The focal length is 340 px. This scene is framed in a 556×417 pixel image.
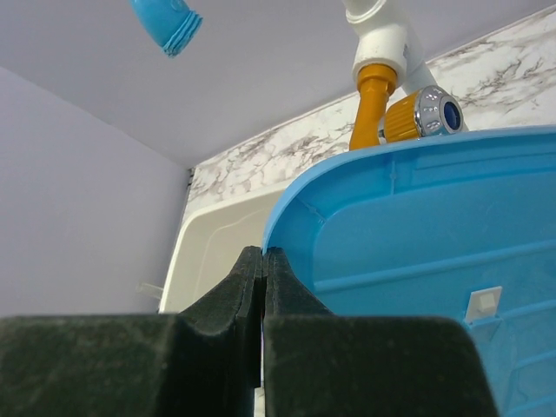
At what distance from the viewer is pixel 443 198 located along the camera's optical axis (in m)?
0.150

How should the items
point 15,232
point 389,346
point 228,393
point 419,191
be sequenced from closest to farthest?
1. point 389,346
2. point 228,393
3. point 419,191
4. point 15,232

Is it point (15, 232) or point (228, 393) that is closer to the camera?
point (228, 393)

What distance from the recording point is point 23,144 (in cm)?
73.6

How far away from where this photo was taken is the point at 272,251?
0.439 feet

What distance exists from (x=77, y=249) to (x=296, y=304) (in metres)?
0.839

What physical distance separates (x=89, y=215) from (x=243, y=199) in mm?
515

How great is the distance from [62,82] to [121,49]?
8.21 inches

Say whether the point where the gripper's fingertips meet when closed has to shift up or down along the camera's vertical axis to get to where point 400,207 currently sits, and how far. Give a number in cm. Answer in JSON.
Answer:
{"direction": "up", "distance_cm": 2.1}

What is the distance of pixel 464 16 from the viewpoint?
0.534 meters

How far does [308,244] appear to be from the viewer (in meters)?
0.150

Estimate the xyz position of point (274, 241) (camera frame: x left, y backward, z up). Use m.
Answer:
(0.002, -0.141, -0.013)

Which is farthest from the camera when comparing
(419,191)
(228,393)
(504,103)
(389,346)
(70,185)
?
(70,185)

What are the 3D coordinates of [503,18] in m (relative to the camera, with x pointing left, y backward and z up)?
(-0.350, -0.528, 0.300)

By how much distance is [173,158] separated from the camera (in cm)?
101.5

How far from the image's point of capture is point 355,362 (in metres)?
0.031

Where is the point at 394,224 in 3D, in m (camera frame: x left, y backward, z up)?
(-0.051, -0.152, -0.006)

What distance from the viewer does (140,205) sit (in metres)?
0.917

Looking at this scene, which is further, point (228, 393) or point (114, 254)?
point (114, 254)

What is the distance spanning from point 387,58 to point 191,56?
544mm

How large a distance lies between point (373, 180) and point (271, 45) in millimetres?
565

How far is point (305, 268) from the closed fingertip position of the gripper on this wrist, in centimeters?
1.8

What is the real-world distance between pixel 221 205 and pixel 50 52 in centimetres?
52.3

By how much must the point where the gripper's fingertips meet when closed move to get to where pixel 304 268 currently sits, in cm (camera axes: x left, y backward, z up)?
(-1.7, -0.2, -0.6)

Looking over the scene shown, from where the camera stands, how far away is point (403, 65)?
0.229 meters

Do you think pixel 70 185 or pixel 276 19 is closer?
pixel 276 19

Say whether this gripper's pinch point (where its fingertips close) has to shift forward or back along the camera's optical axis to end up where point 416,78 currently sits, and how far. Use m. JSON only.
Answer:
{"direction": "forward", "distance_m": 0.118}
